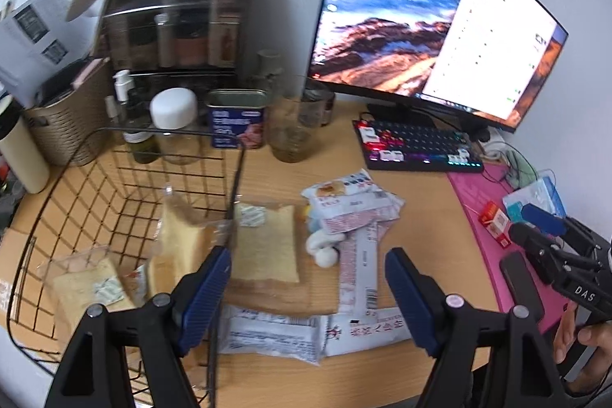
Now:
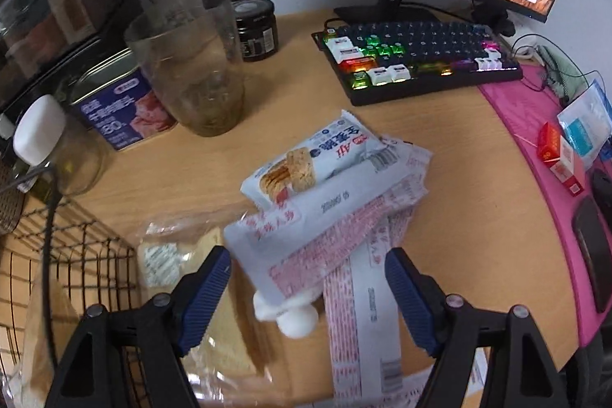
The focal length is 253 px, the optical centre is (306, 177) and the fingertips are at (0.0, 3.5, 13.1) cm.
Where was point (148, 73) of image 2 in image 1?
[266, 112]
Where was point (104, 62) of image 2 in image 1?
[235, 90]
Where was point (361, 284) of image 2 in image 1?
[360, 248]
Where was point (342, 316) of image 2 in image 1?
[348, 261]
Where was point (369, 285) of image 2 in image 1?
[364, 249]
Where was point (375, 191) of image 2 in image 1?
[373, 206]
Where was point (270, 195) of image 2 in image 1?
[320, 197]
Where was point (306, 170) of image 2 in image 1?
[341, 190]
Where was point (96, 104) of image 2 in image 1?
[225, 114]
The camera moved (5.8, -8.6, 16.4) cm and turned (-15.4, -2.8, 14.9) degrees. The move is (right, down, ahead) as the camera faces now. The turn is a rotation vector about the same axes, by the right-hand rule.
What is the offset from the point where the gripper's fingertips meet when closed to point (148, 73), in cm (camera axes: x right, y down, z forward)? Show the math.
Same point in image 1: (266, 112)
Lens distortion: too large to triangulate
Estimated depth ≈ 15.0 cm
Right of the camera ≈ -11.8 cm
Down from the camera ≈ -7.7 cm
From the fingertips = (right, down, depth) − fingertips = (-11.8, -7.7, 15.0) − (0.0, 3.5, 13.1) = (-11.8, -11.2, 1.9) cm
Between the fingers? no
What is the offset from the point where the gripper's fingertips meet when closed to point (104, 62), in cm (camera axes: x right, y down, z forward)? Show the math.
Same point in image 1: (235, 90)
Lens distortion: too large to triangulate
Estimated depth ≈ 17.6 cm
Right of the camera ≈ -20.7 cm
Down from the camera ≈ -11.7 cm
From the fingertips = (right, down, depth) − fingertips = (-20.7, -11.7, 17.6) − (0.0, 3.5, 13.1) = (-20.7, -15.2, 4.5) cm
Between the fingers? no
